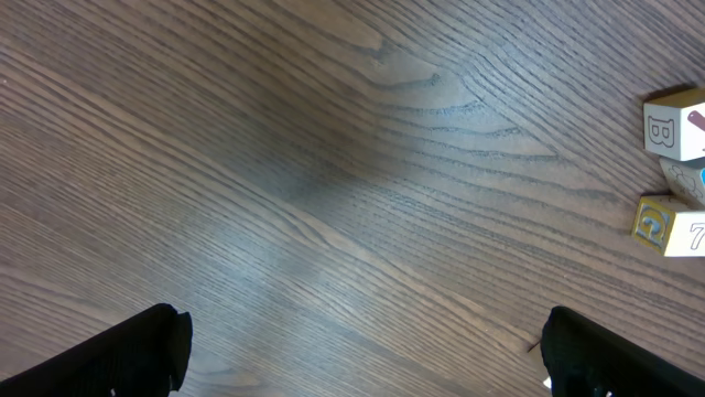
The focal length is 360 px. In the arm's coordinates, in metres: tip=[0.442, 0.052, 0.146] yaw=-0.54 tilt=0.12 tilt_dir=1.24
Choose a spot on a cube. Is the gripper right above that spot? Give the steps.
Cube: at (674, 114)
Where the gripper would land: (358, 173)
Error right in the picture: about 0.172 m
Error up in the picture: about 0.045 m
Picture right, in the arm's axes = (cos(yaw), sin(yaw)) = (cos(-0.54), sin(-0.54)) = (0.858, -0.514)
Picture up, in the arm's axes = (-sin(yaw), cos(yaw)) = (0.514, 0.858)
Move = error right * picture right + error up * picture up = 0.172 * (0.858, -0.514) + 0.045 * (0.514, 0.858) = (0.171, -0.050) m
Goal = tip + move = (0.442, 0.052) + (0.171, -0.050) = (0.613, 0.002) m
Distance to move = sqrt(0.171^2 + (-0.050)^2) = 0.178 m
Lined up (within 0.02 m)? 0.178 >= 0.02, so no
